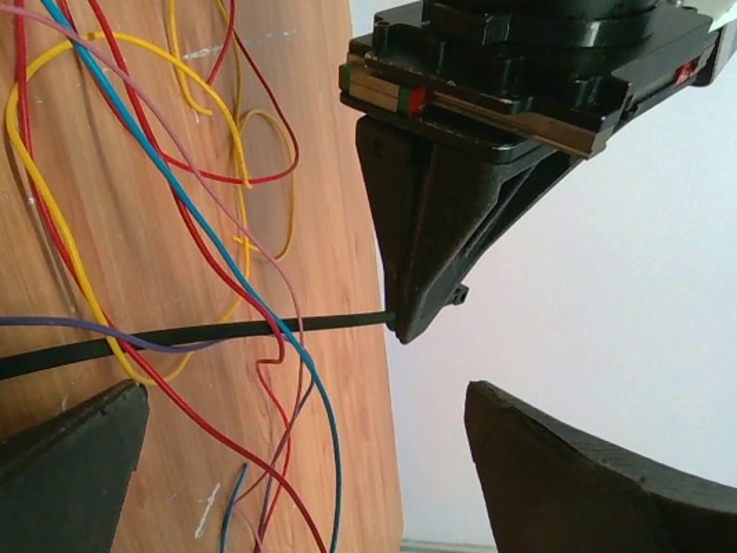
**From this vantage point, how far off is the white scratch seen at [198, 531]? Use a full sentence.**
The image puts the white scratch seen at [198, 531] at a depth of 8.0 inches.

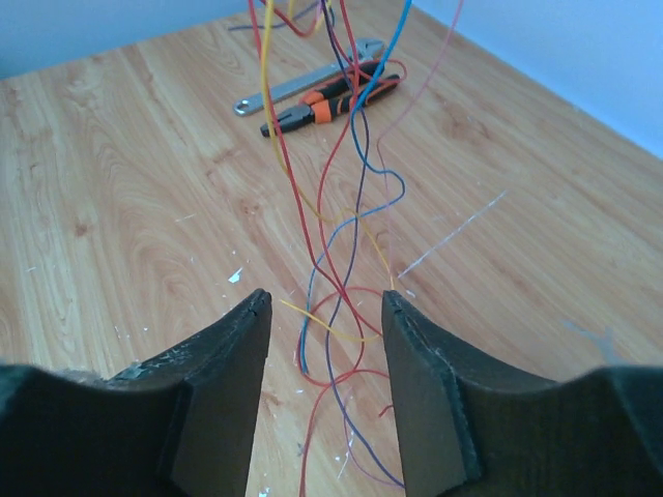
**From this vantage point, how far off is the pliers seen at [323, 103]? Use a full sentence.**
The image puts the pliers seen at [323, 103] at a depth of 19.3 inches.

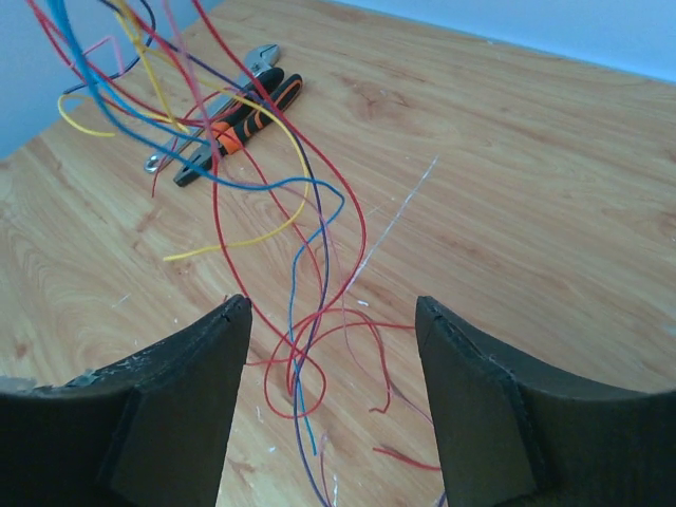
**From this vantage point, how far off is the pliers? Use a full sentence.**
The image puts the pliers at a depth of 18.7 inches.

